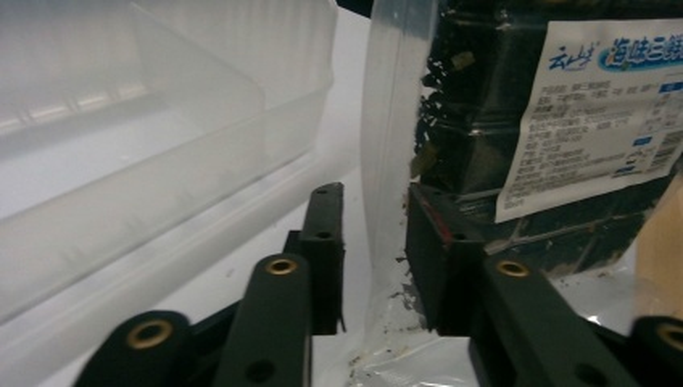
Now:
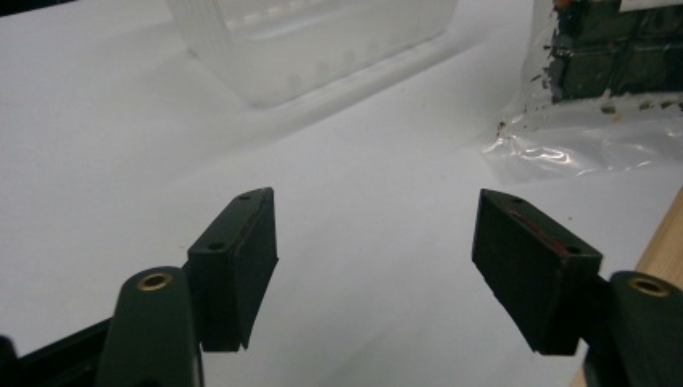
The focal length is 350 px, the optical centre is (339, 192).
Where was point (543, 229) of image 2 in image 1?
on the gripper
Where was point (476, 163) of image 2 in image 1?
out of view
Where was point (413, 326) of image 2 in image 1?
out of view
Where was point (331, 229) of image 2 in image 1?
out of view
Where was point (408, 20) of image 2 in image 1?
[243, 153]
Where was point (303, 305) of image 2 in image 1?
out of view
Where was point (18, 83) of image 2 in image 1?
out of view
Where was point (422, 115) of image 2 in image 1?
hidden
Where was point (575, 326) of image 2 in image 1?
on the gripper
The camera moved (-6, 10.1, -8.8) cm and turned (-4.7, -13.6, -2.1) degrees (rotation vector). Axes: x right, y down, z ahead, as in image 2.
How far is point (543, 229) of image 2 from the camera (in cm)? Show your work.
Match in image 1: it moves with the camera, so can't triangulate
Depth ≈ 7.7 cm
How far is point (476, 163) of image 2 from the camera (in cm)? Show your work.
Match in image 1: out of view, so can't triangulate
Depth ≈ 21.4 cm
